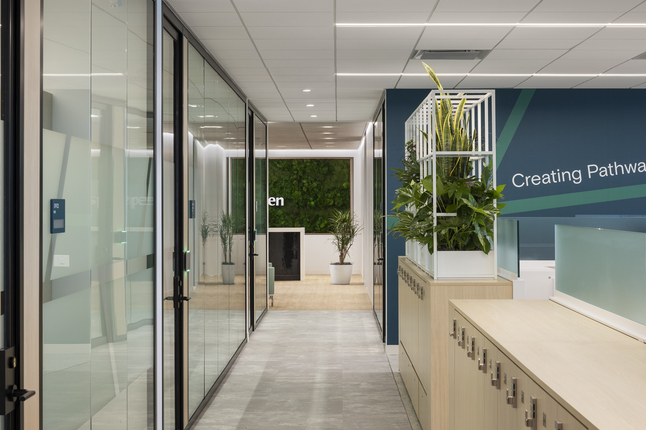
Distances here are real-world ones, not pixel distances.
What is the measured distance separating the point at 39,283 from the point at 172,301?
67.6 inches

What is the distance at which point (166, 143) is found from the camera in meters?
3.66

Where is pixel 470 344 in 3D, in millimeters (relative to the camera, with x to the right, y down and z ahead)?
(624, 551, 2534)

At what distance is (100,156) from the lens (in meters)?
2.60

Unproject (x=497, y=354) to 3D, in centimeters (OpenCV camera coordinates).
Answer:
(62, 50, 213)

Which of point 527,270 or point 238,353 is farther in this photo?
point 238,353

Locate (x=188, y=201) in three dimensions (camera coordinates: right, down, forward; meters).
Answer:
(-0.90, -0.09, 4.12)

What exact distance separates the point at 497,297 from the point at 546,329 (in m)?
1.45

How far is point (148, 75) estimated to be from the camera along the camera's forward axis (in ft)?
11.0

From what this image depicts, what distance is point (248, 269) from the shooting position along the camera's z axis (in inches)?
294

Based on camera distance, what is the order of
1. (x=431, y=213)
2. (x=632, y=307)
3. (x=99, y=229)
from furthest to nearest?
(x=431, y=213) > (x=99, y=229) > (x=632, y=307)

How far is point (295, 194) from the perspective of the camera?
591 inches

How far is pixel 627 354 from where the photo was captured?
1.86 meters

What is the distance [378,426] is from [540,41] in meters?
3.08

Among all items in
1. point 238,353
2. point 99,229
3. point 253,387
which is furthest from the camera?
point 238,353

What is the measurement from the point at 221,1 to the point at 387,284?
12.3 ft

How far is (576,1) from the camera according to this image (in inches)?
145

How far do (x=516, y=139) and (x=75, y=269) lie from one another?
207 inches

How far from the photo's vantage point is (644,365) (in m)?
1.74

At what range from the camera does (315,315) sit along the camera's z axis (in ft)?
28.9

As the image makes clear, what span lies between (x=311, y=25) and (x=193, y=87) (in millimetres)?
927

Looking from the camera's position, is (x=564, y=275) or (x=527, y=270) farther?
(x=527, y=270)

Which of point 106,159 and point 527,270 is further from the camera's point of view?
point 527,270
